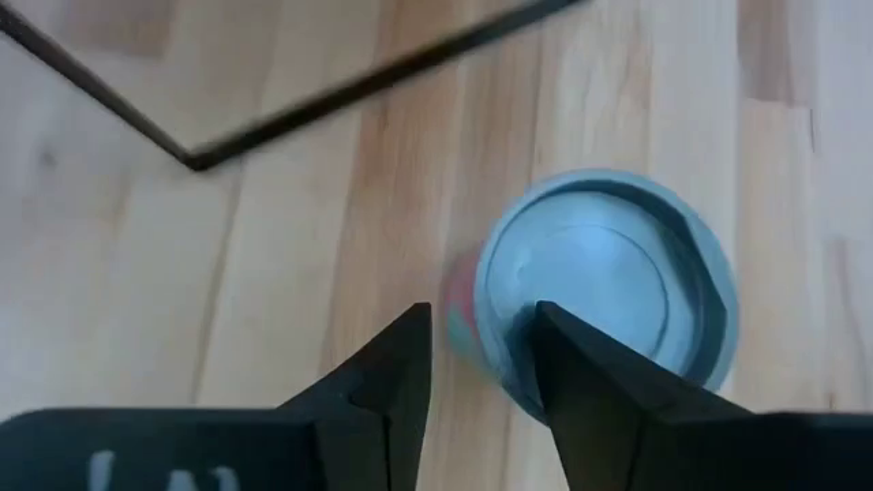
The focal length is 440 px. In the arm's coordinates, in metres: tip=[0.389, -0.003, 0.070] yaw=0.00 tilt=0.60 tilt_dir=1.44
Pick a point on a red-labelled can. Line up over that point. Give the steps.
Red-labelled can: pixel (600, 293)
Spot straight below the gripper: (489, 321)
Gap right in the picture ≈ 0.027 m
Gap up in the picture ≈ 0.006 m
Picture right, in the arm's axes = (cos(yaw), sin(yaw)) = (cos(0.00), sin(0.00)) = (1.000, 0.000)
Picture up, in the arm's axes = (-sin(yaw), cos(yaw)) = (0.000, 1.000)
Move = gap right * picture right + gap up * picture up = 0.027 * (1.000, 0.000) + 0.006 * (0.000, 1.000) = (0.027, 0.006) m
New position = tip + move = (0.389, -0.003) + (0.027, 0.006) = (0.416, 0.003) m
Length of the move = sqrt(0.027^2 + 0.006^2) = 0.028 m
Lined up already (within 0.02 m)? 0.028 >= 0.02, so no
